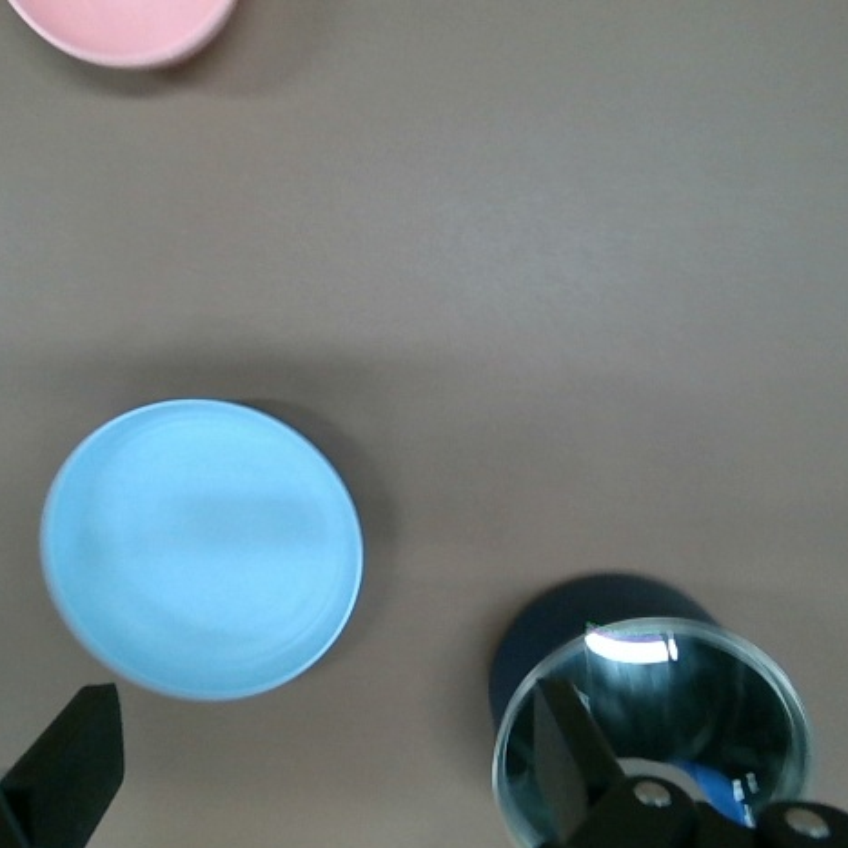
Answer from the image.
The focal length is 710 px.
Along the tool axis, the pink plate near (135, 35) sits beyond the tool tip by 27.0 centimetres.
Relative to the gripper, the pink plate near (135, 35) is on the left.
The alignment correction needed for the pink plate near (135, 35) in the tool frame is 12.5 centimetres left and 26.2 centimetres up.
